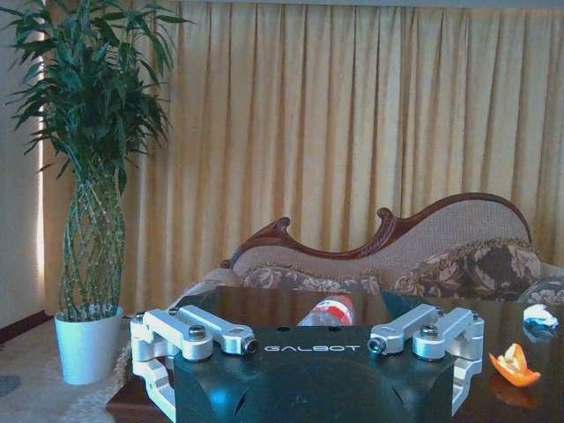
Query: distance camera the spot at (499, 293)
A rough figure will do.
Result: The depth is 63 in.
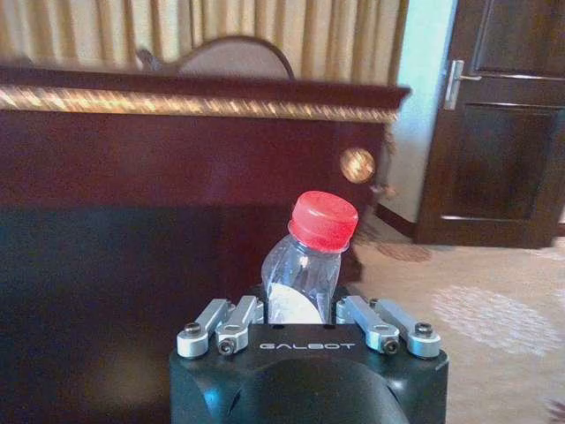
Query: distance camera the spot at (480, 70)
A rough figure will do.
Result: The depth is 64 in.
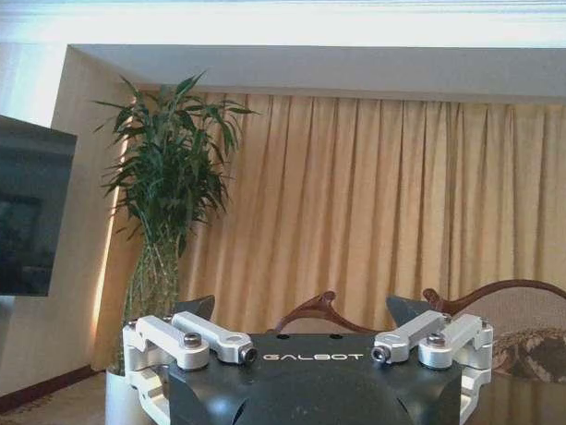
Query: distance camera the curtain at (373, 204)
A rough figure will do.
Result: The depth is 105 in.
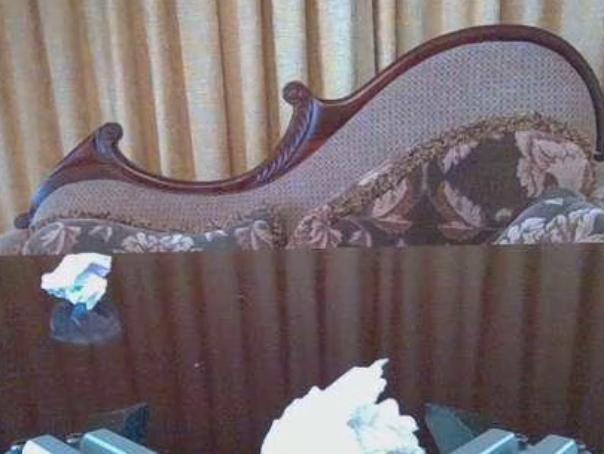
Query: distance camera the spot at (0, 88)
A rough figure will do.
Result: The depth is 89 in.
